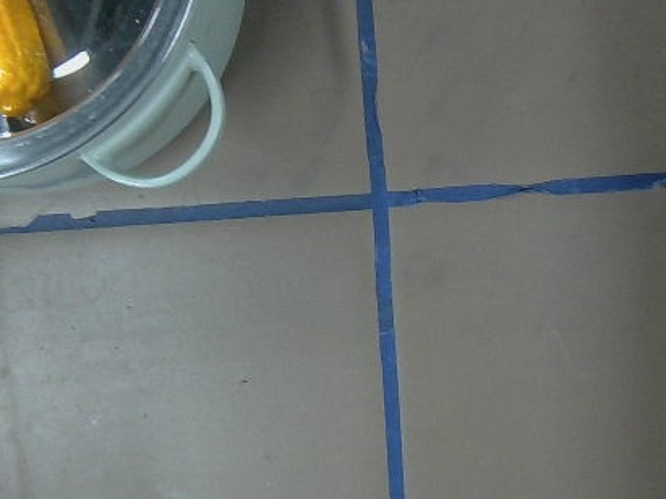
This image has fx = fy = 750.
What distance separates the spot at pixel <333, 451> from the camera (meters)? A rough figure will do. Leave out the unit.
0.48

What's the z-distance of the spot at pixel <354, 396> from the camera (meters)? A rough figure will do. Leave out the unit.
0.47

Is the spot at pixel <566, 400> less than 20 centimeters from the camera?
no

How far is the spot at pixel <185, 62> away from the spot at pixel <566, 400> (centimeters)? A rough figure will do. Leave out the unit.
31

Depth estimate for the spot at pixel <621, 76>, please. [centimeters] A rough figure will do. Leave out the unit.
45

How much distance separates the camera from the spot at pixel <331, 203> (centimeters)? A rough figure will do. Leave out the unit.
46

